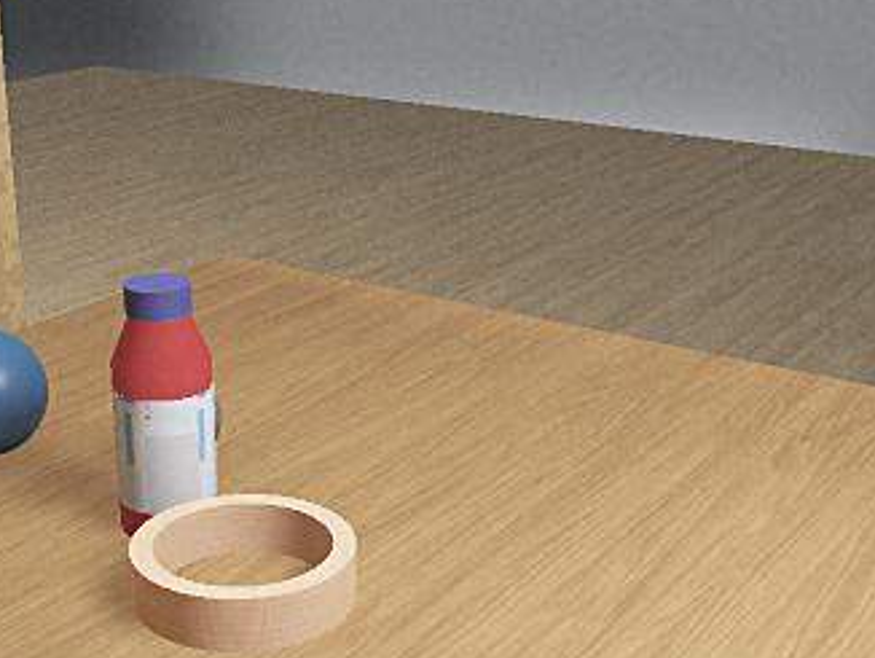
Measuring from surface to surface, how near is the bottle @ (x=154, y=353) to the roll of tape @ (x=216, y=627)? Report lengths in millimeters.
Approximately 8 mm

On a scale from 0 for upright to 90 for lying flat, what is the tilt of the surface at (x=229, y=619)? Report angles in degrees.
Approximately 0 deg

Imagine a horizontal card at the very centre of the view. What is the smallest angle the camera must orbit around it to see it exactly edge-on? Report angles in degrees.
Approximately 19 deg

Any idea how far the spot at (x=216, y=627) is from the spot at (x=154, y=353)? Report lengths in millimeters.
Approximately 128 mm

